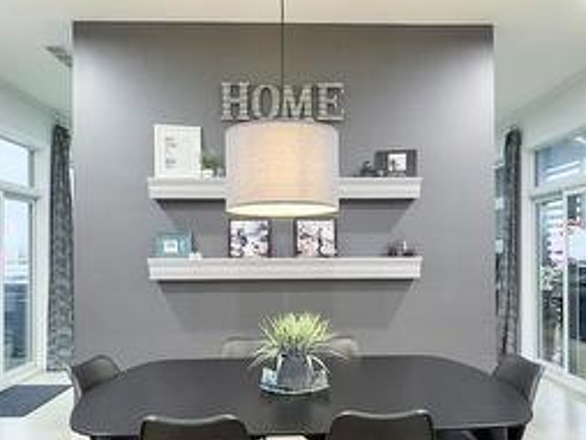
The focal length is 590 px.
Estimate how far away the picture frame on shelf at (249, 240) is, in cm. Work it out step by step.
Endpoints: (228, 237), (270, 238)
Actual size ≈ 28.6 cm
Size in pixels = √((270 - 228)² + (238 - 237)²) = 42 px
Distance from the camera = focal length · actual size / size in pixels = 590 · 28.6 / 42 = 401.8 cm
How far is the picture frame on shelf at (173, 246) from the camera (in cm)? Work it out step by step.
Endpoints: (154, 244), (193, 244)
Actual size ≈ 26.2 cm
Size in pixels = 193 - 154 = 39 px
Distance from the camera = focal length · actual size / size in pixels = 590 · 26.2 / 39 = 396.4 cm
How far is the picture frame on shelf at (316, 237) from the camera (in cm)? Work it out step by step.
Endpoints: (295, 237), (336, 237)
Actual size ≈ 28.4 cm
Size in pixels = 336 - 295 = 41 px
Distance from the camera = focal length · actual size / size in pixels = 590 · 28.4 / 41 = 408.7 cm
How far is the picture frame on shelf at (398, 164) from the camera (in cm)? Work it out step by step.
Endpoints: (373, 161), (417, 161)
Actual size ≈ 30.0 cm
Size in pixels = 417 - 373 = 44 px
Distance from the camera = focal length · actual size / size in pixels = 590 · 30.0 / 44 = 402.3 cm
